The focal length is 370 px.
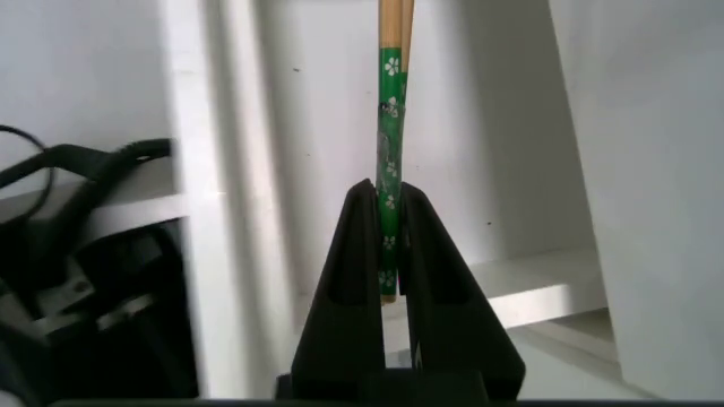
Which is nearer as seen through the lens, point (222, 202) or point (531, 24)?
point (222, 202)

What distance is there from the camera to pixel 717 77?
0.329 feet

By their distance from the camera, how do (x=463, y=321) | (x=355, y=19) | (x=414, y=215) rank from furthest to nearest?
1. (x=355, y=19)
2. (x=414, y=215)
3. (x=463, y=321)

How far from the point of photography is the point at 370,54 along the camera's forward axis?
309 millimetres

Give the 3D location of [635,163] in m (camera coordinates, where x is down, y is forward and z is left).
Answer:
(-0.014, 0.130, -0.098)

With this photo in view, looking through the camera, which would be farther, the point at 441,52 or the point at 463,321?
the point at 441,52

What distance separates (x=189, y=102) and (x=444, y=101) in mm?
223

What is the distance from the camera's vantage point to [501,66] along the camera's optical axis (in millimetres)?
314

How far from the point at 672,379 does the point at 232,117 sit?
19.4 cm

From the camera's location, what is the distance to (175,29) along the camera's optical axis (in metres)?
0.138

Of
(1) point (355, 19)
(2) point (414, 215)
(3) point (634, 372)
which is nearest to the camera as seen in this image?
(2) point (414, 215)

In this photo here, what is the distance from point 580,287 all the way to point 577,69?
10.5 centimetres

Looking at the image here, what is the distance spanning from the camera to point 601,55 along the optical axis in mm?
136

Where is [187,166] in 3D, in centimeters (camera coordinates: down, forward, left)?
(-1.4, 13.5, 6.3)

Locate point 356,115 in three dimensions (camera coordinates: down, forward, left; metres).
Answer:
(-0.074, 0.313, 0.002)

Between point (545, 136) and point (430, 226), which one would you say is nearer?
point (430, 226)

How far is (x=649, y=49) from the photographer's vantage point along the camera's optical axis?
117mm

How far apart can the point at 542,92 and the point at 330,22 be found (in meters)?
0.191

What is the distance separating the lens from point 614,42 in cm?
12.9

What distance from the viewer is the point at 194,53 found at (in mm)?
137

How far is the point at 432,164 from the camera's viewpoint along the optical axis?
0.998 ft

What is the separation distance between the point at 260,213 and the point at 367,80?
0.615ft

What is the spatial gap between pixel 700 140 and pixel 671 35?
0.108 feet
